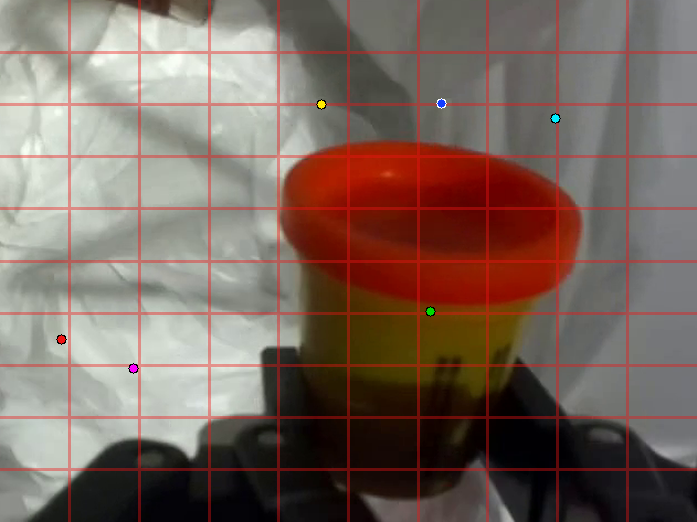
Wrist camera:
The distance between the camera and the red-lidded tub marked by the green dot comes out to 4.8 inches.
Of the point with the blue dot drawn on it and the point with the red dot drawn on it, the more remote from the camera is the point with the red dot drawn on it.
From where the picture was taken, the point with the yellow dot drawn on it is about 9.3 inches away.
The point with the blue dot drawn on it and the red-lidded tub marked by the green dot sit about 3.6 inches from each other.
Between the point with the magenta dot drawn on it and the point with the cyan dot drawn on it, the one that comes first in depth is the point with the cyan dot drawn on it.
